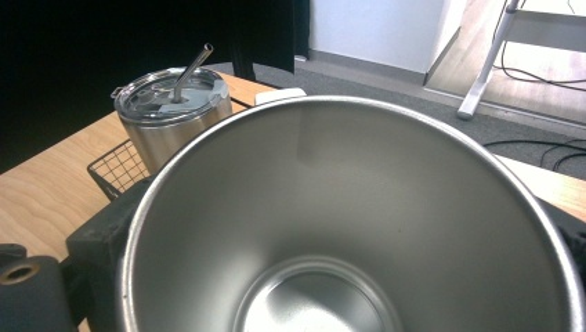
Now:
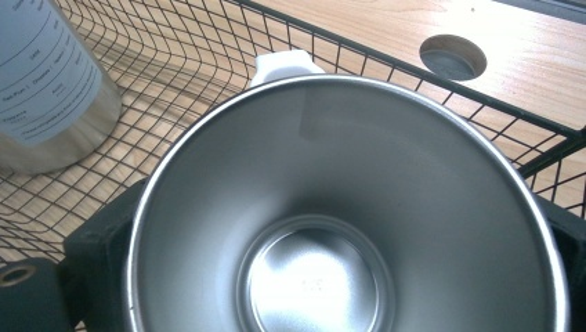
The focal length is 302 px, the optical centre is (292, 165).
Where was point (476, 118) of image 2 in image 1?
hidden
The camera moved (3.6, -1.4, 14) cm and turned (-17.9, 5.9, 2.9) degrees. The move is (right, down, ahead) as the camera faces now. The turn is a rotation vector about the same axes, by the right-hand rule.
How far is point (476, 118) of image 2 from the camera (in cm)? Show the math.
Match in image 1: hidden, so can't triangulate
Estimated depth: about 20.5 cm
